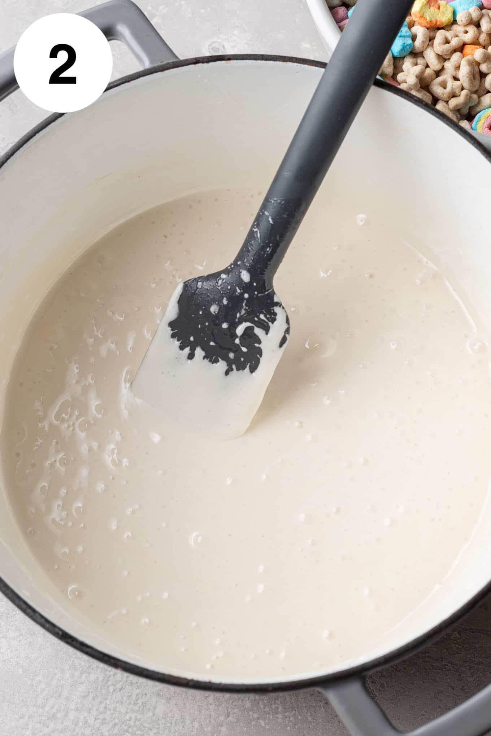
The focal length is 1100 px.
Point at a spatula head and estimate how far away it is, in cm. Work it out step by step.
Location: (215, 353)
Edge pixels: (178, 423), (253, 277)
Apparent span = sqrt((253 - 178)^2 + (423 - 277)^2) = 164 px
Actual span ≈ 7.8 cm
Depth = focal length * actual span / apparent span = 1100 * 7.8 / 164 = 52.3 cm
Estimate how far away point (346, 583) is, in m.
0.520
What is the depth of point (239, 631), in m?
0.514
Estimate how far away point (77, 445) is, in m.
0.542
